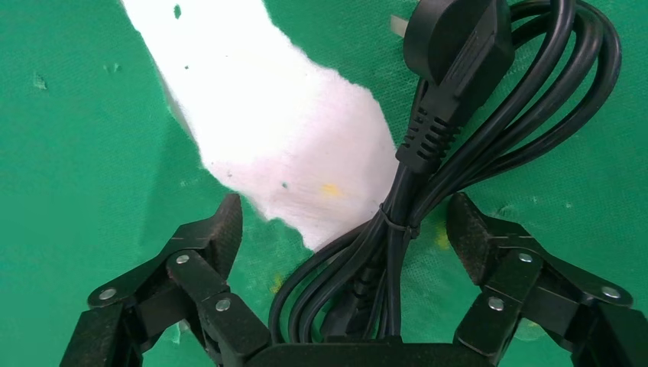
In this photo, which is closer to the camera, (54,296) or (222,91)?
(222,91)

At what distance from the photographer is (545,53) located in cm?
10.3

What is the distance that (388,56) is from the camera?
0.471 feet

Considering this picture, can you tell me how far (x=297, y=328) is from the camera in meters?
0.169

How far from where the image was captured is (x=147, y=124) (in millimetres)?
167

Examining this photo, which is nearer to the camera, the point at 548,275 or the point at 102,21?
the point at 548,275

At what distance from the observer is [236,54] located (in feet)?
0.494

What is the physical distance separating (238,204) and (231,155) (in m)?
0.028

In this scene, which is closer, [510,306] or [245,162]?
[510,306]

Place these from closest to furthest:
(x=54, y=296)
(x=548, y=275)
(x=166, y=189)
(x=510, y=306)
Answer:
(x=510, y=306), (x=548, y=275), (x=166, y=189), (x=54, y=296)

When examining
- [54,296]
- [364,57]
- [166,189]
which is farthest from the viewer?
[54,296]

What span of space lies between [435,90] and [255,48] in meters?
0.084

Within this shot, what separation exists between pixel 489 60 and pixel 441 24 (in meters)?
0.018

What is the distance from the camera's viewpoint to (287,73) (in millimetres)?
151

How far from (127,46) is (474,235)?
176 mm

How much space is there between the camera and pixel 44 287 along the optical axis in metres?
0.211

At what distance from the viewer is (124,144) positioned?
6.78 inches

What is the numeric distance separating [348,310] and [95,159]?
6.08 inches

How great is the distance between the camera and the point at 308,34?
0.474 feet

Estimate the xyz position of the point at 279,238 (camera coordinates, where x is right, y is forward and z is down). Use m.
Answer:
(-0.024, 0.179, 0.027)

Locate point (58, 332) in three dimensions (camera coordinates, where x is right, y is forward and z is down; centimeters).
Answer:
(-18.0, 22.3, 9.9)

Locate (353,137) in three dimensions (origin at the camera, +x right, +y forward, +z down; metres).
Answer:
(0.013, 0.156, -0.024)
